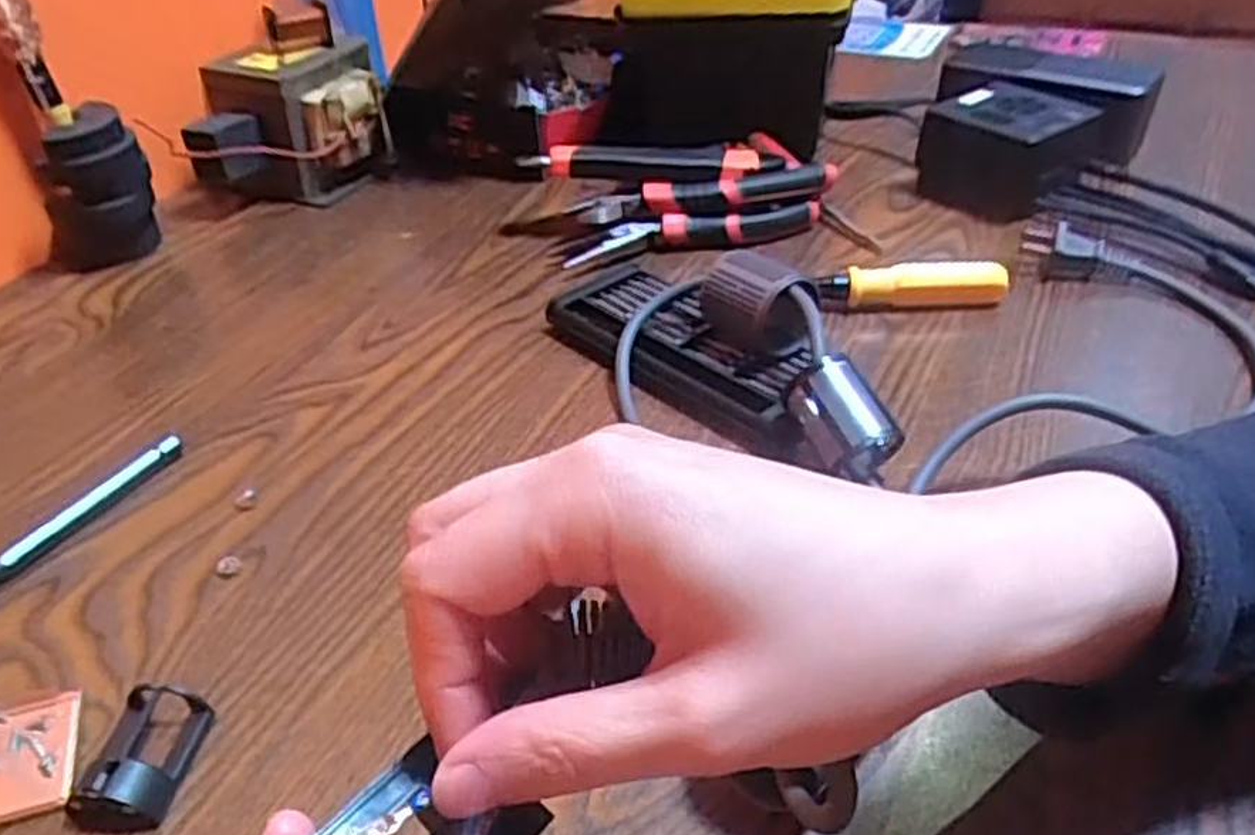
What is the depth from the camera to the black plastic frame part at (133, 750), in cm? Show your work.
Edges: (182, 688), (101, 834)
Actual span across the view: about 5.3 cm
Span in pixels = sqrt((182 - 101)^2 + (834 - 688)^2) = 167 px
Focal length: about 960 px
Distance from the camera = focal length * actual span / span in pixels = 960 * 5.3 / 167 = 30.5 cm
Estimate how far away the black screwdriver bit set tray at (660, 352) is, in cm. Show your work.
Edges: (547, 304), (801, 447)
Actual span across the view: about 14.4 cm
Span in pixels = sqrt((801 - 547)^2 + (447 - 304)^2) = 291 px
Distance from the camera = focal length * actual span / span in pixels = 960 * 14.4 / 291 = 47.5 cm
